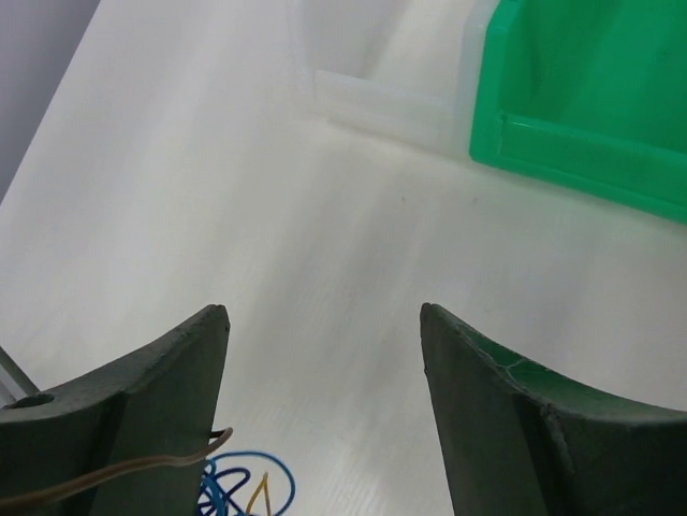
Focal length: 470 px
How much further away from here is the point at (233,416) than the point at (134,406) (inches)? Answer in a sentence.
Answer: The depth of the point at (233,416) exceeds that of the point at (134,406) by 9.0 inches.
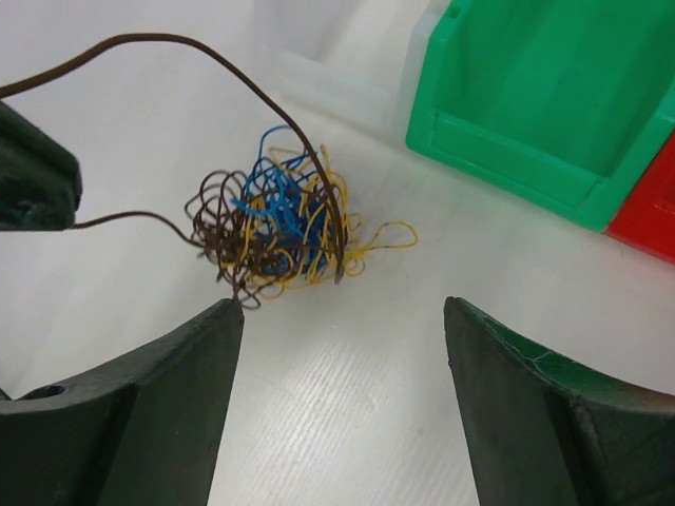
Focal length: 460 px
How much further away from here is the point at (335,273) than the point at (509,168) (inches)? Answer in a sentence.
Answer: The depth of the point at (335,273) exceeds that of the point at (509,168) by 1.7 inches.
